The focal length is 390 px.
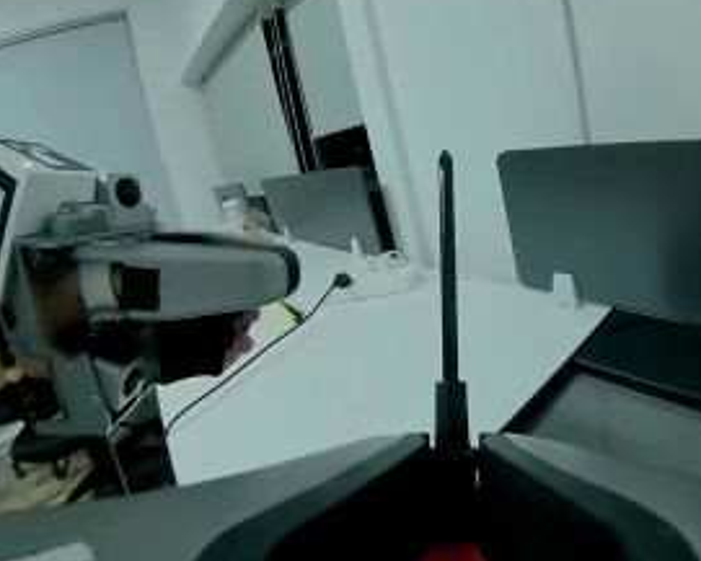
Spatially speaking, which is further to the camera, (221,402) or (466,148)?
(466,148)

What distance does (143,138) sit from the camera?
2.591 meters

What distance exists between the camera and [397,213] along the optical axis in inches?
38.77

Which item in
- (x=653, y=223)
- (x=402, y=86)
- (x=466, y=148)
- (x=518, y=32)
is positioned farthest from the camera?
(x=402, y=86)

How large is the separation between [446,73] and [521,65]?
179 millimetres

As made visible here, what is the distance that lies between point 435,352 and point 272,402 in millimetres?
256

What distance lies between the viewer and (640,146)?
0.346 meters

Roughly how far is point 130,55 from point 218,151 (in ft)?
3.024

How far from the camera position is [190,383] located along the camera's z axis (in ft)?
2.393

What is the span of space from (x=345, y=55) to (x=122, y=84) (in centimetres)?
205.3

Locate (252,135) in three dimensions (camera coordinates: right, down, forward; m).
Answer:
(-0.562, -0.781, 2.108)

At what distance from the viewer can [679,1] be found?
0.308m

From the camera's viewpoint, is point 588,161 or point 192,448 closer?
point 588,161

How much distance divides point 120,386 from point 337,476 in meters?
0.176

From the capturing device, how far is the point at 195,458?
1.730 ft

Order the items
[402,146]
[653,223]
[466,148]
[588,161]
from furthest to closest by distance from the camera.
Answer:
[402,146] → [466,148] → [588,161] → [653,223]

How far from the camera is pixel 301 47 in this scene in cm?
145.2

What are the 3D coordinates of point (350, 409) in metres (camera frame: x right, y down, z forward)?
(-0.004, 0.172, 0.519)

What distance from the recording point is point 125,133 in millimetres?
2529

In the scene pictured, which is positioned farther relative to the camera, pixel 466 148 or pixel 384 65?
pixel 384 65

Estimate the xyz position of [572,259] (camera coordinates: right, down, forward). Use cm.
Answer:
(32.0, -2.7, 50.4)

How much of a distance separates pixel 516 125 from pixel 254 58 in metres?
1.591

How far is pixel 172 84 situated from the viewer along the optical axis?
8.519 ft
